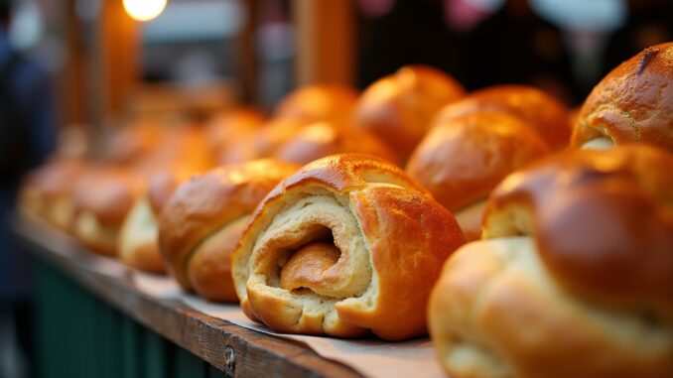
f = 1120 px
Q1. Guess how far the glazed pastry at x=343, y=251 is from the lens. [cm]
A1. 50cm

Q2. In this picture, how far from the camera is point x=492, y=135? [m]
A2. 0.59m

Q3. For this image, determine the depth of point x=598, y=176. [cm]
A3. 40cm

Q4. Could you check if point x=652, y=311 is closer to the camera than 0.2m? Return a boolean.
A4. false

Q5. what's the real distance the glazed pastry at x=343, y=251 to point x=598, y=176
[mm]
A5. 138mm

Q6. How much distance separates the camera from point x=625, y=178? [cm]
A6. 40cm

